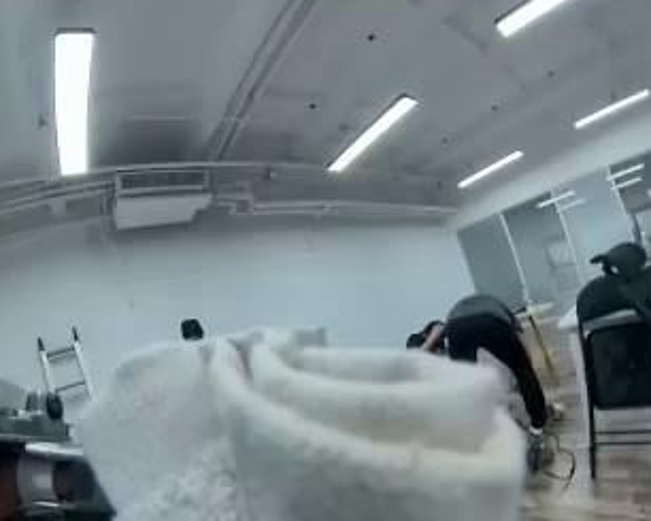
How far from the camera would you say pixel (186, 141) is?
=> 325.7cm
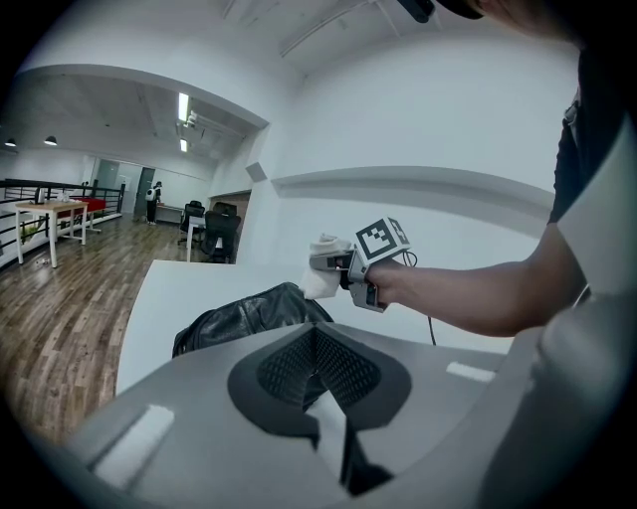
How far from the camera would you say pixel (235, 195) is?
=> 279.4cm
